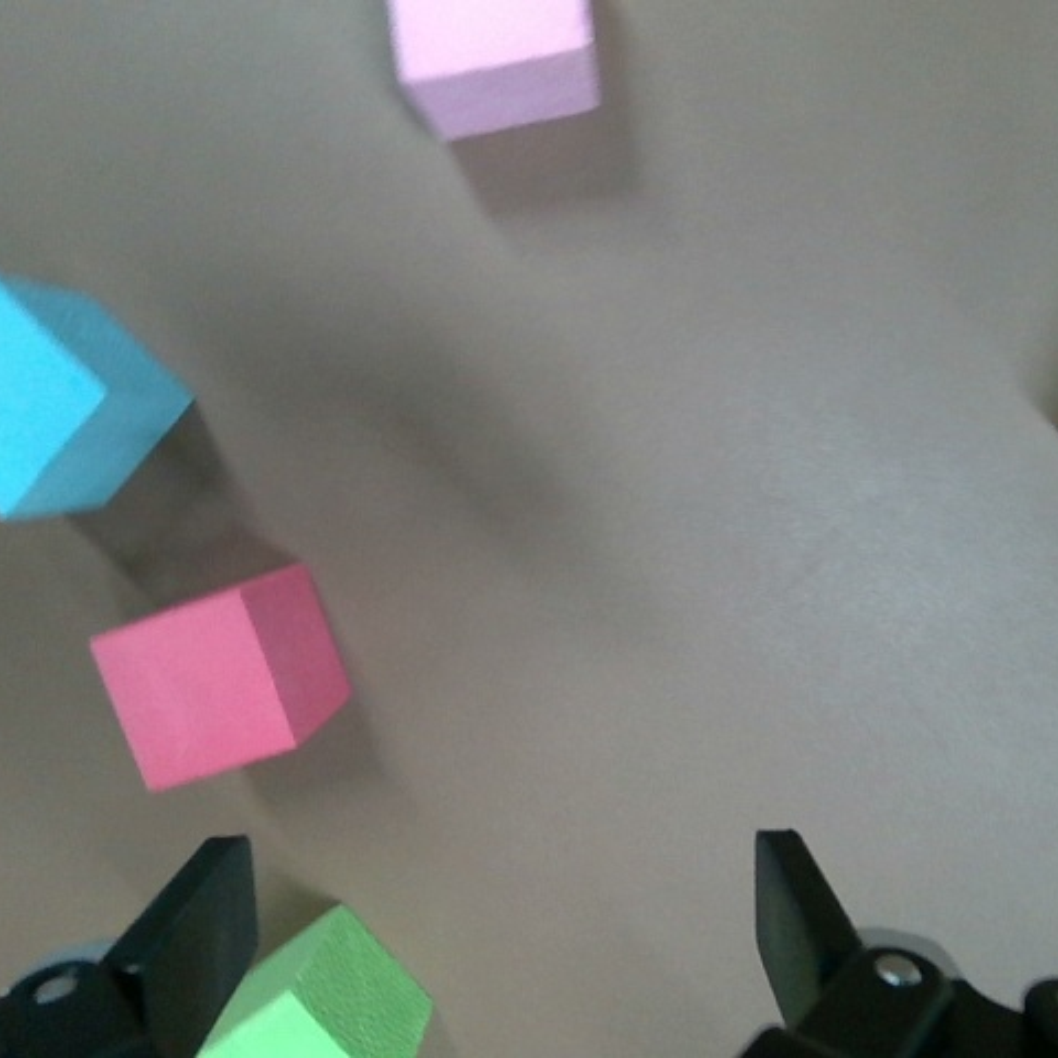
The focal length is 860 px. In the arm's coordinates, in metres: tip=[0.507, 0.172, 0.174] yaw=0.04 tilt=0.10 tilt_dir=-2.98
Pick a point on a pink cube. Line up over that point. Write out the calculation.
Pink cube: pixel (481, 65)
Going straight down, the gripper lands at: (577, 623)
Error right in the picture ≈ -0.024 m
Error up in the picture ≈ 0.191 m
Picture right, in the arm's axes = (cos(yaw), sin(yaw)) = (cos(0.04), sin(0.04)) = (0.999, 0.040)
Picture up, in the arm's axes = (-sin(yaw), cos(yaw)) = (-0.040, 0.999)
Move = error right · picture right + error up · picture up = -0.024 · (0.999, 0.040) + 0.191 · (-0.040, 0.999) = (-0.032, 0.190) m
New position = tip + move = (0.507, 0.172) + (-0.032, 0.190) = (0.475, 0.362) m
Distance to move = √((-0.032)² + 0.190²) = 0.193 m
Lined up already (within 0.02 m)? 0.193 ≥ 0.02, so no
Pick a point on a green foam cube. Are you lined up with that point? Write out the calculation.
Green foam cube: pixel (329, 997)
Going straight down, the gripper lands at: (577, 623)
Error right in the picture ≈ -0.091 m
Error up in the picture ≈ -0.135 m
Picture right, in the arm's axes = (cos(yaw), sin(yaw)) = (cos(0.04), sin(0.04)) = (0.999, 0.040)
Picture up, in the arm's axes = (-sin(yaw), cos(yaw)) = (-0.040, 0.999)
Move = error right · picture right + error up · picture up = -0.091 · (0.999, 0.040) + (-0.135) · (-0.040, 0.999) = (-0.086, -0.139) m
New position = tip + move = (0.507, 0.172) + (-0.086, -0.139) = (0.421, 0.033) m
Distance to move = √((-0.086)² + (-0.139)²) = 0.163 m
Lined up (within 0.02 m)? 0.163 ≥ 0.02, so no
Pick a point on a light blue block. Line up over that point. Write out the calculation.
Light blue block: pixel (31, 395)
Going straight down, the gripper lands at: (577, 623)
Error right in the picture ≈ -0.180 m
Error up in the picture ≈ 0.091 m
Picture right, in the arm's axes = (cos(yaw), sin(yaw)) = (cos(0.04), sin(0.04)) = (0.999, 0.040)
Picture up, in the arm's axes = (-sin(yaw), cos(yaw)) = (-0.040, 0.999)
Move = error right · picture right + error up · picture up = -0.180 · (0.999, 0.040) + 0.091 · (-0.040, 0.999) = (-0.183, 0.084) m
New position = tip + move = (0.507, 0.172) + (-0.183, 0.084) = (0.324, 0.256) m
Distance to move = √((-0.183)² + 0.084²) = 0.201 m
Lined up already (within 0.02 m)? 0.201 ≥ 0.02, so no
